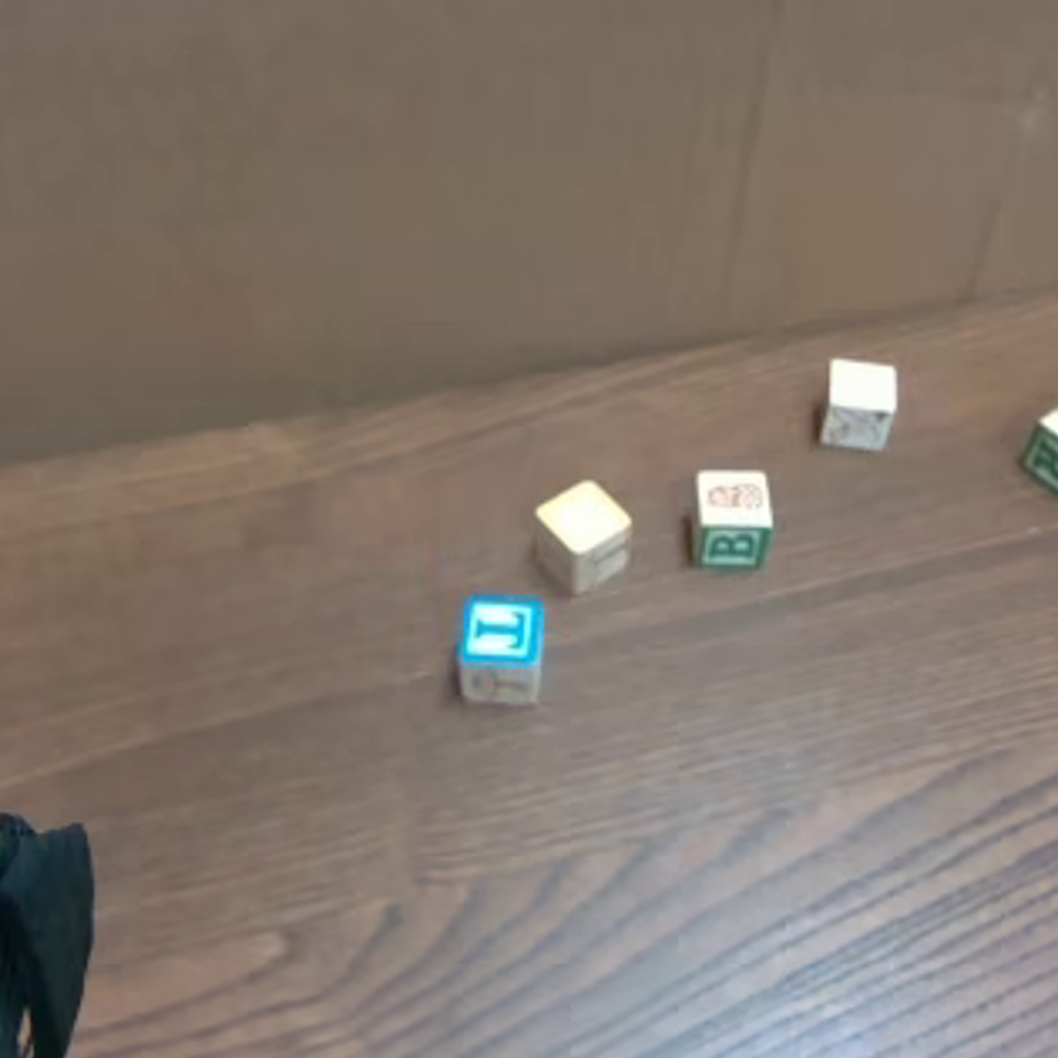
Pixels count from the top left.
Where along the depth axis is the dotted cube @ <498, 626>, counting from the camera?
0.422 m
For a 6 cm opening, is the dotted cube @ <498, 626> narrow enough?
yes
